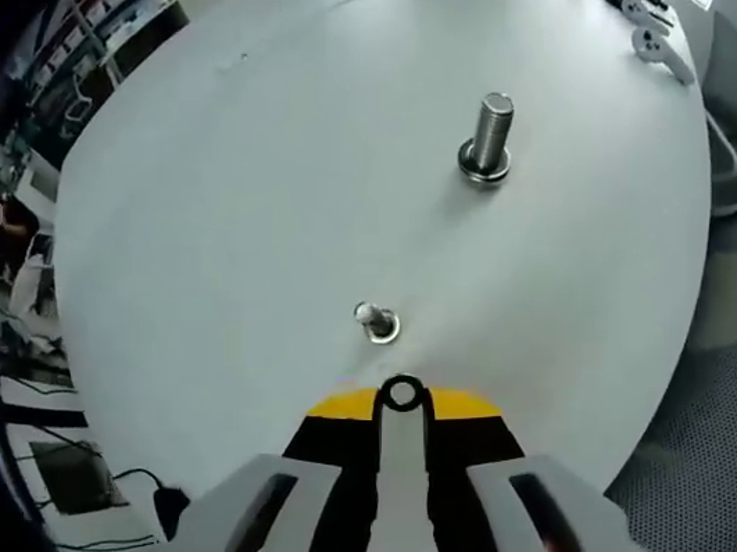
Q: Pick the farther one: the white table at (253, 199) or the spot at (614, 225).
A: white table at (253, 199)
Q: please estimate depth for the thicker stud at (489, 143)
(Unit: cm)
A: 14.6
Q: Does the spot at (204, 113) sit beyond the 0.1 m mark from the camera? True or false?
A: true
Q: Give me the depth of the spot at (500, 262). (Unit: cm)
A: 16.6
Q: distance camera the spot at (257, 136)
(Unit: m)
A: 0.234
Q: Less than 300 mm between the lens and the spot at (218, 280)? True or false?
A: true
